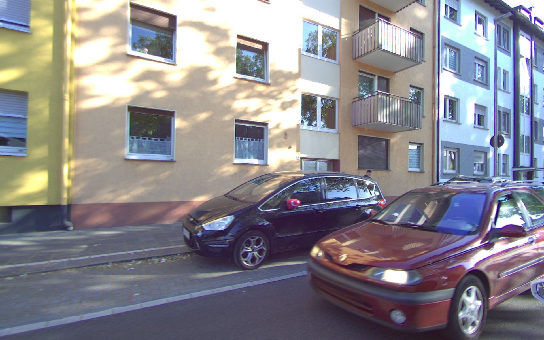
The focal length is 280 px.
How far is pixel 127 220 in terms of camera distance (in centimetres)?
770

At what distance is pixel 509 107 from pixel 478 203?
20624mm

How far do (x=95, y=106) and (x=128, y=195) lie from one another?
2.40 meters

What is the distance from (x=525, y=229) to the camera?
3.02 metres

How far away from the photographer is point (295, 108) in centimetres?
1061

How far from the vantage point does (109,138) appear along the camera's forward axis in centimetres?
749

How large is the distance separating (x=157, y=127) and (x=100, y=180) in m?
5.55

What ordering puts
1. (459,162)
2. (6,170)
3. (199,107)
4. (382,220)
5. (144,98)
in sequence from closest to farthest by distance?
(382,220) → (6,170) → (144,98) → (199,107) → (459,162)

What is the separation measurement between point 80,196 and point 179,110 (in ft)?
11.3

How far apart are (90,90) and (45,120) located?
125 centimetres

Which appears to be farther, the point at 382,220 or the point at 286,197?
the point at 286,197

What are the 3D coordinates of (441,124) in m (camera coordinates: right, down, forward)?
(9.40, -2.55, 15.62)

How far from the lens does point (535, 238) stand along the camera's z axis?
11.3ft

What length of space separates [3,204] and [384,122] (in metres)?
12.4

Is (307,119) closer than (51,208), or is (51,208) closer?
(51,208)

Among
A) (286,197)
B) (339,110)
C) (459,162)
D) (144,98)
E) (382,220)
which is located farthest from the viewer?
(459,162)

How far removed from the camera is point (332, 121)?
1207 cm

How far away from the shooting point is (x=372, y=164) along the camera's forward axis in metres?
12.9

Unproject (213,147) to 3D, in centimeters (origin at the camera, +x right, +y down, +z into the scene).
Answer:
(-195, -75, 896)

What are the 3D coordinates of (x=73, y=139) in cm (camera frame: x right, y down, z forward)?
(-511, -80, 711)

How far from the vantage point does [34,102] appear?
6.62 meters

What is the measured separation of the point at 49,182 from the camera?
6793 millimetres

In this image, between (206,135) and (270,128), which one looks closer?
(206,135)
